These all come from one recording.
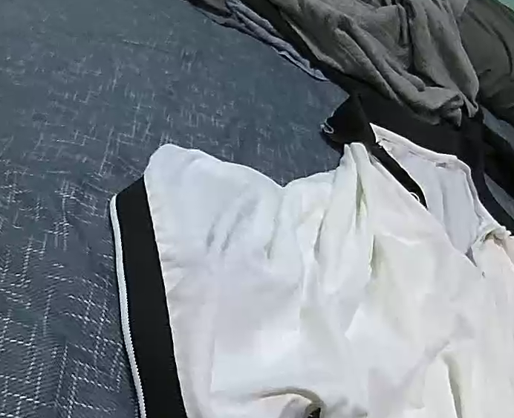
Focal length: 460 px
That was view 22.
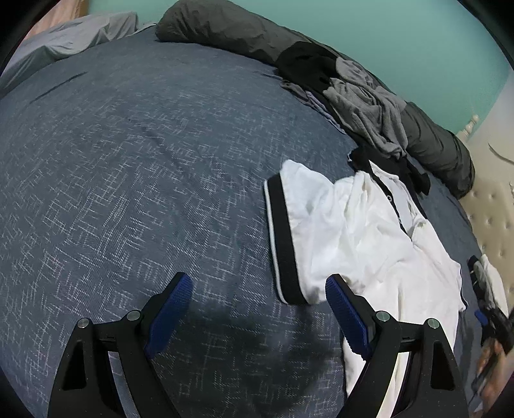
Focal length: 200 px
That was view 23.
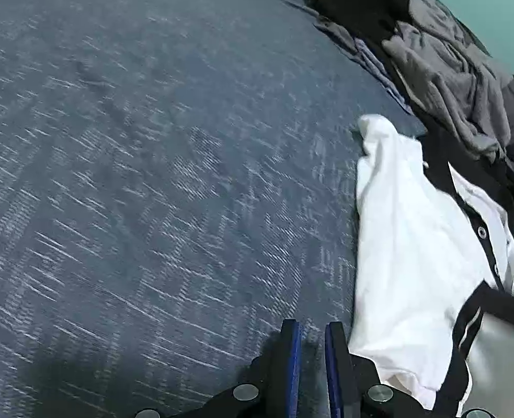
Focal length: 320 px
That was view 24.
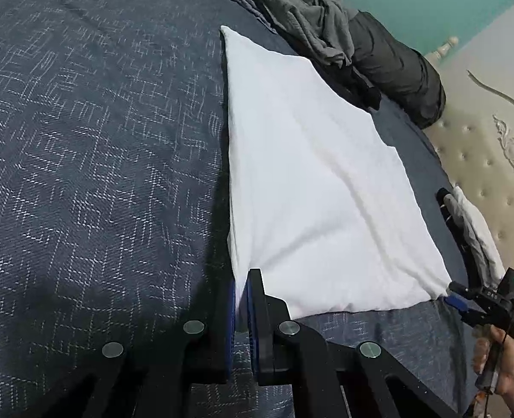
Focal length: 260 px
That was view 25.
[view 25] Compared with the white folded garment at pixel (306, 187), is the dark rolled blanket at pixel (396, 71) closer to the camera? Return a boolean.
False

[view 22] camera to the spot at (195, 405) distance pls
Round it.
12 cm

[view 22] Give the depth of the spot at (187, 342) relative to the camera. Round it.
14 cm

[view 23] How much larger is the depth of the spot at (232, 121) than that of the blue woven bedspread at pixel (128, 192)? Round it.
11 cm

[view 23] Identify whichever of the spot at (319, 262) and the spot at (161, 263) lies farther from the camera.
The spot at (319, 262)

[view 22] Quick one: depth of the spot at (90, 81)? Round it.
27 cm

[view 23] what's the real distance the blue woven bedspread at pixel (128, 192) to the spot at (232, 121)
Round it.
18 cm

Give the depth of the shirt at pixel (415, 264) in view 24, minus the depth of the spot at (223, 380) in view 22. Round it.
5 cm

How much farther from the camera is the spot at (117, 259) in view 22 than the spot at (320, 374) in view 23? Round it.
5 cm

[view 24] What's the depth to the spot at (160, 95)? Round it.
18 cm

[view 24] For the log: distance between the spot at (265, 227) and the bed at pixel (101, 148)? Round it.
9 cm

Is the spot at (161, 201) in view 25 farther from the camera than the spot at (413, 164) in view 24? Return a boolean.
False

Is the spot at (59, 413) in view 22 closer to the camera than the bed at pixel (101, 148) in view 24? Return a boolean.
True

